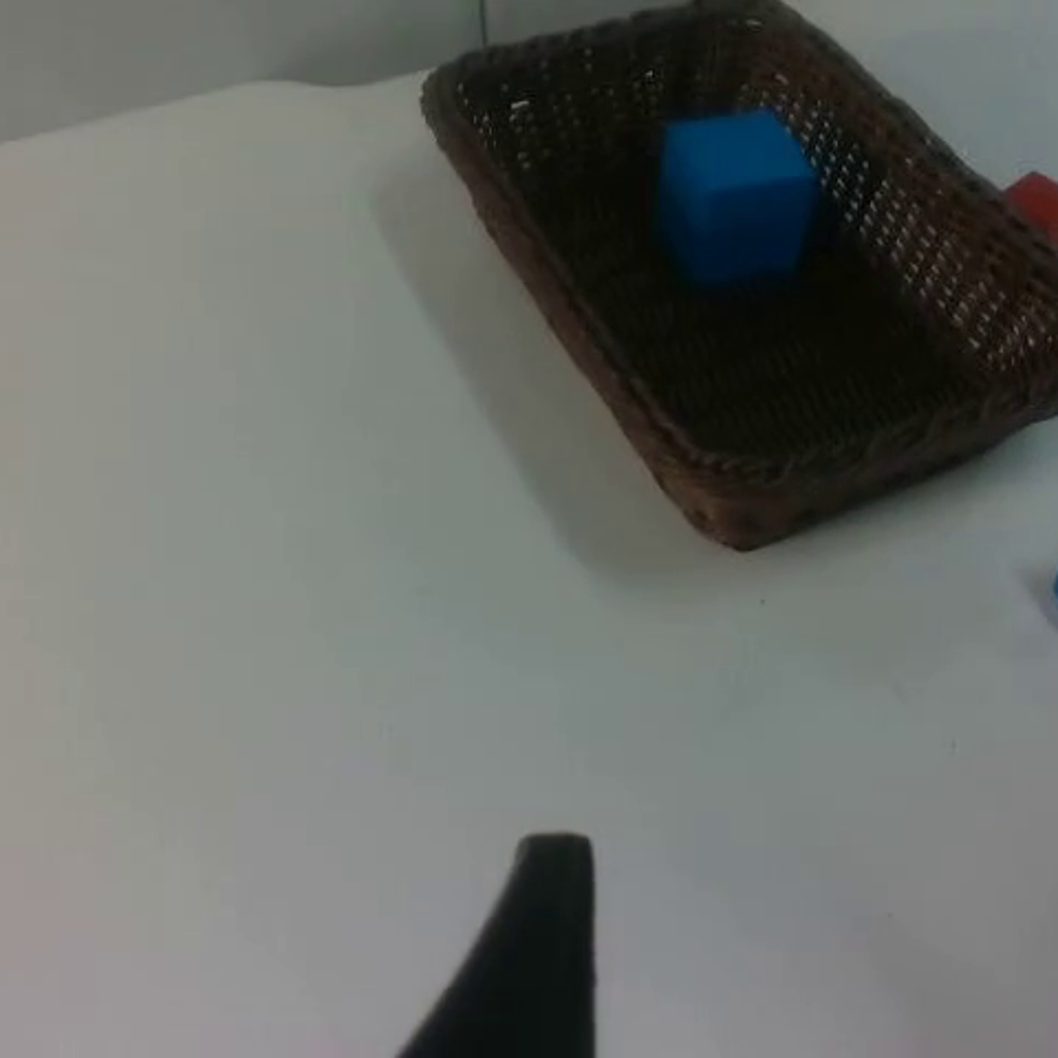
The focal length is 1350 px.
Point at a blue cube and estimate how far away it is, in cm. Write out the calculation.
Pixel: (739, 197)
Edges: (728, 116), (748, 282)
Apparent span = √((748 - 728)² + (282 - 116)²) = 167 px
Real span ≈ 7.1 cm
Distance = focal length · real span / apparent span = 1350 · 7.1 / 167 = 57.4 cm
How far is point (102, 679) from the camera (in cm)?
47.9
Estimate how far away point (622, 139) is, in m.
0.66
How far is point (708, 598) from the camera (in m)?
0.50
